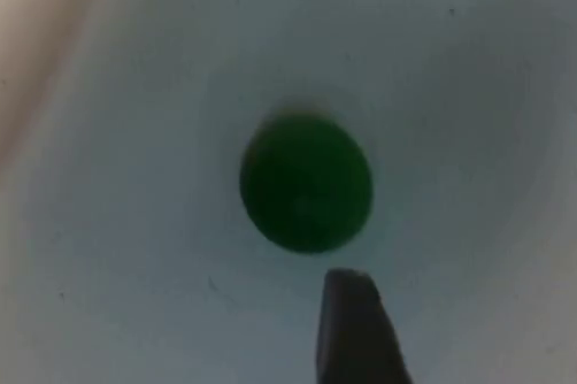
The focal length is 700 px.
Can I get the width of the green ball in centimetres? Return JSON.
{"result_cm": 4.8}
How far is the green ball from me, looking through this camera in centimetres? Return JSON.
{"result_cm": 24.8}
